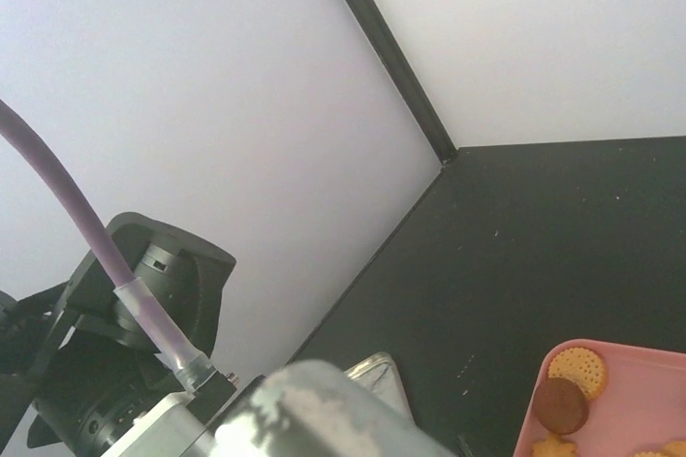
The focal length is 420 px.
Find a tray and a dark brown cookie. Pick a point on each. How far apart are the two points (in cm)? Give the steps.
Tray: pixel (642, 415), depth ~ 32.3 cm
Dark brown cookie: pixel (560, 411), depth ~ 33.8 cm
Gap across the image ~ 5.8 cm
Depth gap = 33.8 - 32.3 = 1.5 cm
Straight-line distance = sqrt(gap across the image**2 + depth gap**2) = sqrt(5.8**2 + 1.5**2) = 6.0 cm
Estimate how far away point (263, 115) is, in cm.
61.8
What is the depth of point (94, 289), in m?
0.202
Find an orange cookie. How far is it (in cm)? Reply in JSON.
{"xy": [576, 364], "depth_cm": 36.8}
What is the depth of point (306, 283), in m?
0.693
